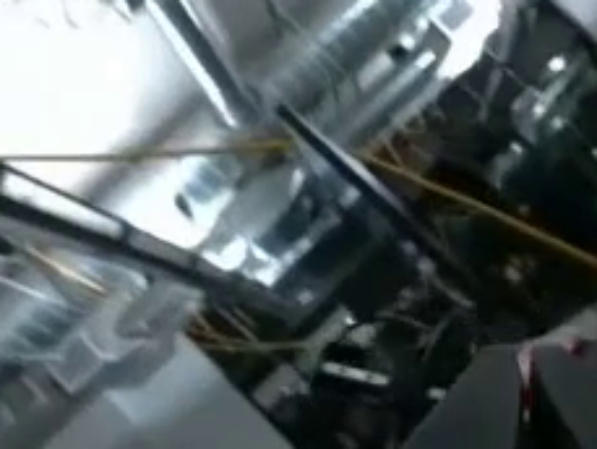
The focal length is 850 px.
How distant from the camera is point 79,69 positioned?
12.693 ft

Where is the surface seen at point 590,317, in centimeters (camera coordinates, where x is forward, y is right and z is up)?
(124.6, 44.9, -14.3)

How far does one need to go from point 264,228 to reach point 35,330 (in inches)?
53.59

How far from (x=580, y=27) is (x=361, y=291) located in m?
2.173

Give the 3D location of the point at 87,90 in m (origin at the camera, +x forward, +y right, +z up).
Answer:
(4.002, -0.914, 0.598)

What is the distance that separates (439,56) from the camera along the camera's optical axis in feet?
17.313

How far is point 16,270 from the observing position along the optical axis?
4777mm

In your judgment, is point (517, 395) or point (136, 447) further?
point (136, 447)

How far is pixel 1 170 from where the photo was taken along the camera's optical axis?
11.447 ft

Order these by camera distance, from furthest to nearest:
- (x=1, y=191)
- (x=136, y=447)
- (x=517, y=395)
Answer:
(x=136, y=447)
(x=1, y=191)
(x=517, y=395)

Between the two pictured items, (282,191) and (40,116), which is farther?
(282,191)

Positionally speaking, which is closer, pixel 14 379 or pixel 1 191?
pixel 1 191

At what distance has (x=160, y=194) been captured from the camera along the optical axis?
4.915 meters

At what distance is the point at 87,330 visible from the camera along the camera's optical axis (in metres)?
4.974

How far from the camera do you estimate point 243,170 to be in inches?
200.53

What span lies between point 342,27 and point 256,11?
647 mm

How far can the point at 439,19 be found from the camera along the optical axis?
5.270m

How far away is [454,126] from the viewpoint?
5350mm

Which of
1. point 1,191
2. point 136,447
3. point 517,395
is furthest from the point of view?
point 136,447

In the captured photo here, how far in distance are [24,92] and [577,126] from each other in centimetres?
326.2

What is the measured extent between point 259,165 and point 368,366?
14.926 feet

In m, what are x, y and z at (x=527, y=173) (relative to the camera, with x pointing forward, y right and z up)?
(5.250, 1.469, 0.325)

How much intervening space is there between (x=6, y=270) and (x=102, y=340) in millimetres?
665
